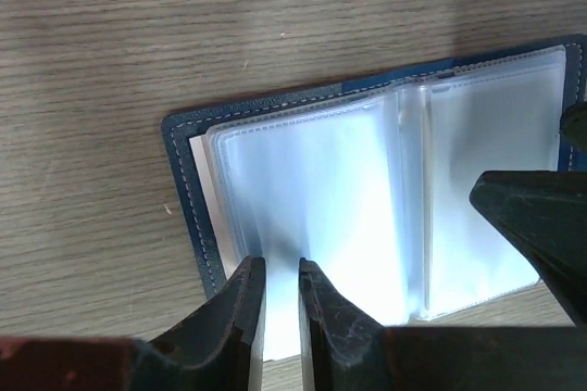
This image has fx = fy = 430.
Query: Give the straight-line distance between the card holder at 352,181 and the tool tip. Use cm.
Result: About 3.9 centimeters
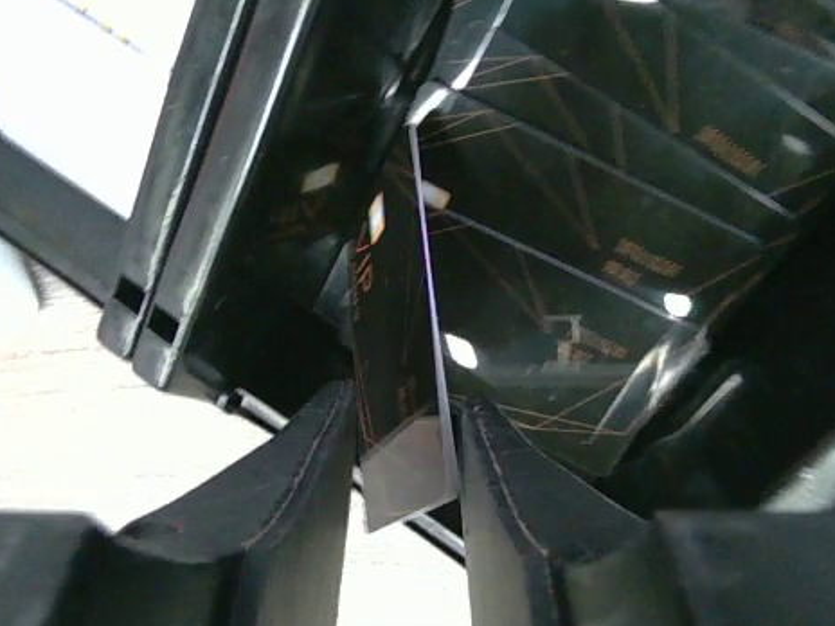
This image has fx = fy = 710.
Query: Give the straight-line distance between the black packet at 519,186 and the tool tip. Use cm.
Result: About 5.8 centimeters
